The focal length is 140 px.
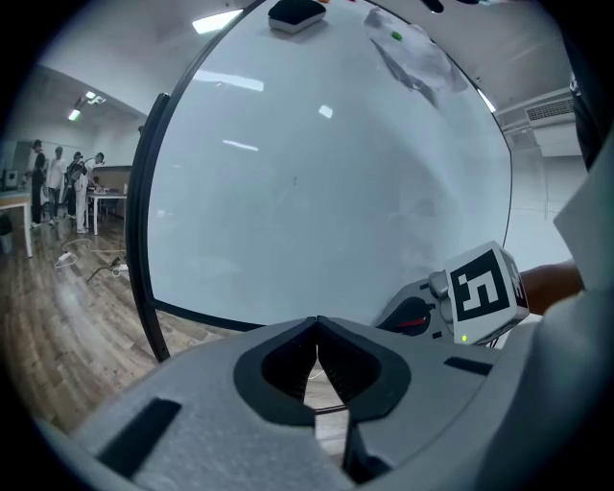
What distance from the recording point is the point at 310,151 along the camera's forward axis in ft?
0.519

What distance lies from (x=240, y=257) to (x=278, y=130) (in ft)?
0.535

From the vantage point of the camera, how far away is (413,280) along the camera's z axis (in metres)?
0.246

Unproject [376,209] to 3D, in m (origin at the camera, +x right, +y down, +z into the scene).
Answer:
(0.092, -0.052, 0.194)

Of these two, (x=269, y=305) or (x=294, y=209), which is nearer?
(x=294, y=209)

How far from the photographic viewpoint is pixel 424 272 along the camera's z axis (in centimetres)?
24.9

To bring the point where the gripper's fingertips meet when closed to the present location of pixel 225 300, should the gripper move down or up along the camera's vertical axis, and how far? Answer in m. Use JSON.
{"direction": "down", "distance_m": 0.025}

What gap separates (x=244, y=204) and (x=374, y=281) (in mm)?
222

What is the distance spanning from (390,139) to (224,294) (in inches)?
13.00

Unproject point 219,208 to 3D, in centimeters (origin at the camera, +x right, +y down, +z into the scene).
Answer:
(-11.0, -4.4, 15.3)

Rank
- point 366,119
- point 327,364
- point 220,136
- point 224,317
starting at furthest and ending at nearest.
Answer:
1. point 224,317
2. point 366,119
3. point 220,136
4. point 327,364

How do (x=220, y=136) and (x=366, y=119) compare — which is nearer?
(x=220, y=136)

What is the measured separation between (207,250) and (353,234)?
0.194 meters

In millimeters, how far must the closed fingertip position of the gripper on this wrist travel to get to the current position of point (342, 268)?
104

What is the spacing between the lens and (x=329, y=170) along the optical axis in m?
0.168

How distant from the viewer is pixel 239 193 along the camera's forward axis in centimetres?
15.4

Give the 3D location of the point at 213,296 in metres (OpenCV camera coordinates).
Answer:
(-0.140, 0.073, 0.178)

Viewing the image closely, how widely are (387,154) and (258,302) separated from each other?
284 millimetres

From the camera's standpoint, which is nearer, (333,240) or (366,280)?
(333,240)

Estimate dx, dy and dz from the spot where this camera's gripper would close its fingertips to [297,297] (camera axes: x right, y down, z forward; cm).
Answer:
(-2.8, 2.2, 9.4)

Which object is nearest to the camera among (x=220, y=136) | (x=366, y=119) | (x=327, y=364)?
(x=327, y=364)

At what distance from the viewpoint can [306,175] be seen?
0.164 metres

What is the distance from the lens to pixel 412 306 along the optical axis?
0.587 ft

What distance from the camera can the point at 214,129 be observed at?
127 mm

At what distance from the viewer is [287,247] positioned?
0.182 m

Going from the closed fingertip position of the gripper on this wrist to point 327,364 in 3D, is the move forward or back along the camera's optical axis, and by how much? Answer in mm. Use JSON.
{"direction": "back", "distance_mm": 25}

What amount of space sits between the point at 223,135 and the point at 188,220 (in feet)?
0.364
